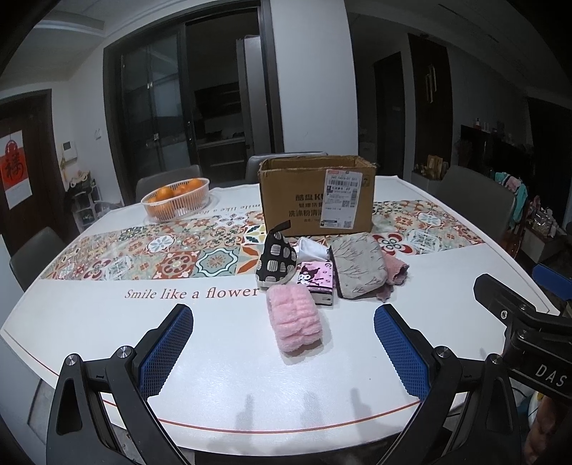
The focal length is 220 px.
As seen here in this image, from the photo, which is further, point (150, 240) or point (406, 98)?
point (406, 98)

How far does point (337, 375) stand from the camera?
0.207 m

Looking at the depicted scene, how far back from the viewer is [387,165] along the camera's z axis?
309.7cm

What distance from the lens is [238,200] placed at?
0.711 m

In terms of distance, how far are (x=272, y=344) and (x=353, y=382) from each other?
0.359 ft

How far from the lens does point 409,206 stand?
578 mm

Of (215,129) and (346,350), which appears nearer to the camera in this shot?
(346,350)

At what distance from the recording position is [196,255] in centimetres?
44.4

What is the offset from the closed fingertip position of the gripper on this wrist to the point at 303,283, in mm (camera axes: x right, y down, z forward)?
(28, 21, 177)

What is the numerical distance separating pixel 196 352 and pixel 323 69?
1755mm

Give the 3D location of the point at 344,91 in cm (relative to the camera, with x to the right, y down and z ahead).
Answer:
(45.4, -112.8, 130.0)

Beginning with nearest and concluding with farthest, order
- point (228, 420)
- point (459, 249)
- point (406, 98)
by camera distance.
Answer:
point (228, 420), point (459, 249), point (406, 98)

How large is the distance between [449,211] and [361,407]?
62.0 centimetres

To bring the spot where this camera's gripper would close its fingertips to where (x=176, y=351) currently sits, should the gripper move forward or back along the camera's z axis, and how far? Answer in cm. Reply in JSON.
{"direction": "back", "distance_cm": 4.6}

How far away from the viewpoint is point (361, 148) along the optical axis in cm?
332.2

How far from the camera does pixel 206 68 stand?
2549 mm

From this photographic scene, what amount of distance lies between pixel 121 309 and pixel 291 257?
0.327m

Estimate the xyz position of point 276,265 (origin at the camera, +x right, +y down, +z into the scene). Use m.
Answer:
(-0.010, 0.034, 0.329)

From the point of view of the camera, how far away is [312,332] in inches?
8.99

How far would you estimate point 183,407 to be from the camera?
175mm

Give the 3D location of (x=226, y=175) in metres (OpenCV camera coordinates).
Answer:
(-0.936, -1.114, 3.392)

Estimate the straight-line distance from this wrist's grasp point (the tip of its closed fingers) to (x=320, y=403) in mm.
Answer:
144

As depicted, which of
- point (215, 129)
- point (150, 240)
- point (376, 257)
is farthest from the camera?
point (215, 129)

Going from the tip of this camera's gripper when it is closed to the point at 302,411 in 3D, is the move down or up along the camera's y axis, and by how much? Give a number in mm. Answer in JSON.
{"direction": "down", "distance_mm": 135}

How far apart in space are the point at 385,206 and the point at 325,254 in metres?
0.334

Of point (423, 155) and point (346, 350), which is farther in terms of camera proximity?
point (423, 155)

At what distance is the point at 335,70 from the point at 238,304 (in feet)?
5.537
